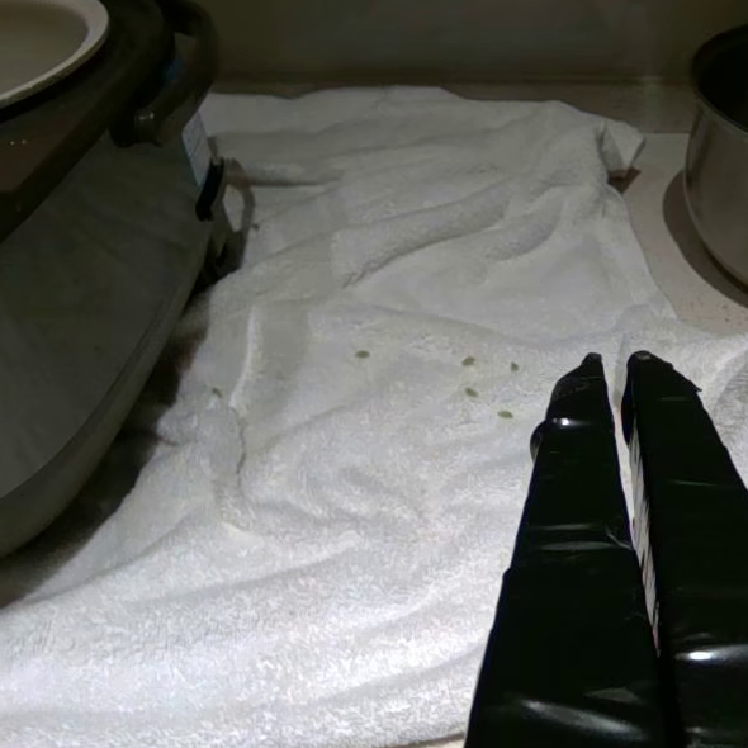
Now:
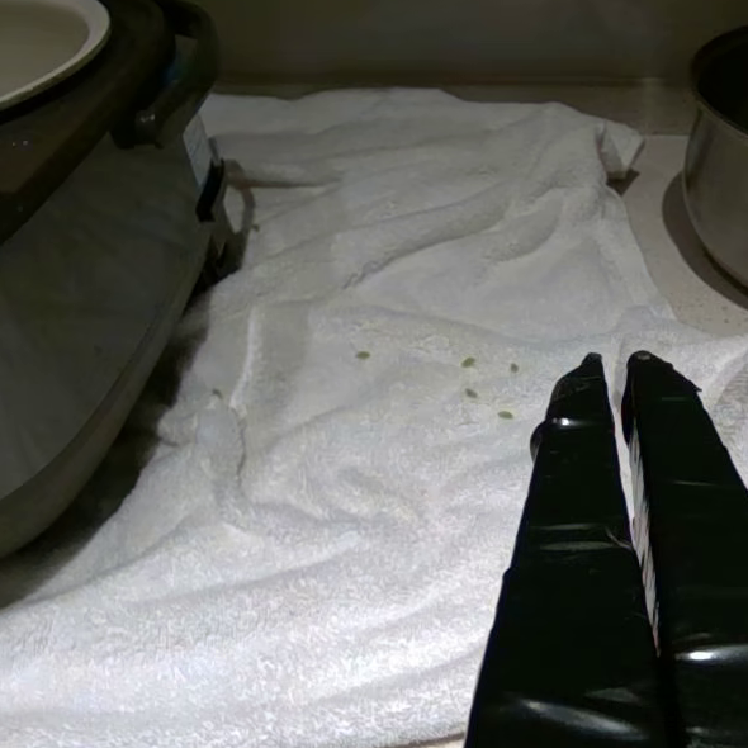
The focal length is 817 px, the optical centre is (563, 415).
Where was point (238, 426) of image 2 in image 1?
[238, 425]
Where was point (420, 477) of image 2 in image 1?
[420, 476]
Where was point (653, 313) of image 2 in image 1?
[653, 312]
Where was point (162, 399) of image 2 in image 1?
[162, 399]
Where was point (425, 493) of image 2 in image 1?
[425, 493]
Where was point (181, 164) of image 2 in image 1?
[180, 162]
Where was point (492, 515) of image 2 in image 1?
[492, 514]
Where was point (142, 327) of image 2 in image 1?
[141, 326]
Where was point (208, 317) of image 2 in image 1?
[207, 316]
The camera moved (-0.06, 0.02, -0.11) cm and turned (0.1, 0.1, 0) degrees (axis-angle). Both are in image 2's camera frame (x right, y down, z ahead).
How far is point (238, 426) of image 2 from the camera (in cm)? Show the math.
Match in image 1: (238, 425)
Lens distortion: small
Corrected for the turn = (238, 425) rotated by (-0.1, -0.1, 0) degrees = (236, 426)
Parallax in x = 236 - 238 = -2 px, too small to triangulate
Depth by eye ~ 41.8 cm
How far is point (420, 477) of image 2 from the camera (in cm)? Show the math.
Match in image 1: (420, 476)
Lens distortion: small
Corrected for the turn = (420, 476) rotated by (-0.1, -0.1, 0) degrees = (419, 477)
Parallax in x = 419 - 420 = -1 px, too small to triangulate
Depth by eye ~ 40.1 cm
